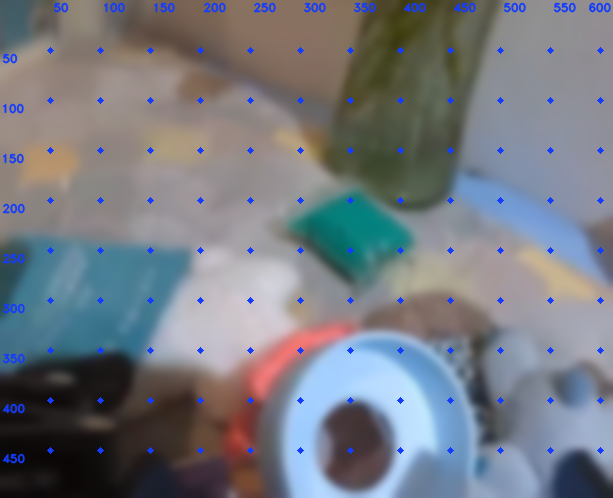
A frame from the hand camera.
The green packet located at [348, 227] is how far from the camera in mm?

The estimated depth of the green packet located at [348, 227] from the camera is 258 mm.

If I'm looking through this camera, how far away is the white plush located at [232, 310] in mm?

The image puts the white plush located at [232, 310] at a depth of 198 mm.

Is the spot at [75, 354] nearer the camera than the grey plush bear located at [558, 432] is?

no

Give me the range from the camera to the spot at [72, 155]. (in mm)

The spot at [72, 155] lies at roughly 319 mm from the camera.

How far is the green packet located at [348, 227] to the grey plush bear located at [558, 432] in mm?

The actual distance between the green packet located at [348, 227] and the grey plush bear located at [558, 432] is close to 144 mm.

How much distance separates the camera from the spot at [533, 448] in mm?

The depth at the spot at [533, 448] is 160 mm.

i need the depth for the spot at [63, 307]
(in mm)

Relative to the camera, the spot at [63, 307] sits at a depth of 205 mm.

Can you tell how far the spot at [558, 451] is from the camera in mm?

Looking through the camera, the spot at [558, 451] is about 154 mm away.

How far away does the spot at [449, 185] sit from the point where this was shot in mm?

The z-distance from the camera to the spot at [449, 185] is 325 mm.

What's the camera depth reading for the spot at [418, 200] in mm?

The distance from the camera to the spot at [418, 200] comes out to 318 mm.

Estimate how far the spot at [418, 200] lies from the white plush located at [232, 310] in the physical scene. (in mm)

A straight line from the white plush located at [232, 310] to the spot at [418, 200] would be 166 mm long.

